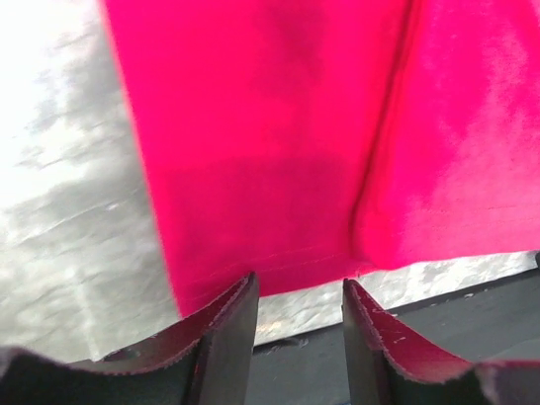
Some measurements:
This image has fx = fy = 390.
**Approach-axis distance from fingertips to the red cloth located at [326, 140], please.**
It's 2.7 centimeters.

**How far laterally do the gripper fingers have to travel to be aligned with the red cloth located at [326, 140]?**
Best guess: 0.9 centimeters right.

